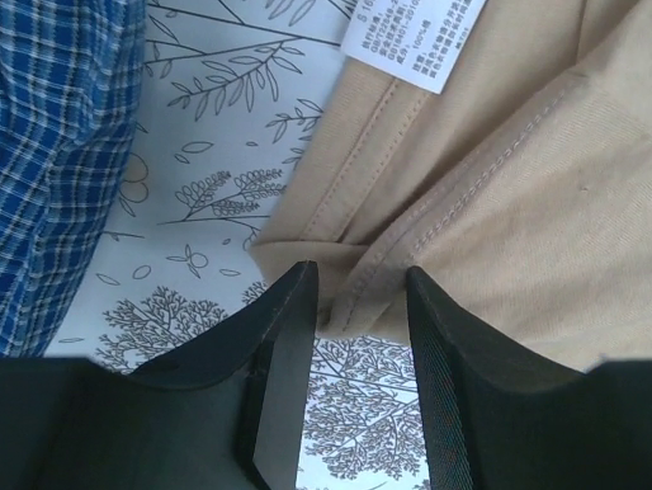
### Which side edge, right or left, would the tan cloth at (589, 198) leave the frame through if it took the shortest horizontal path out?
(A) right
(B) left
A

### Dragging the tan cloth at (589, 198) to the left in the image: away from the centre or toward the centre?
(A) away from the centre
(B) toward the centre
B

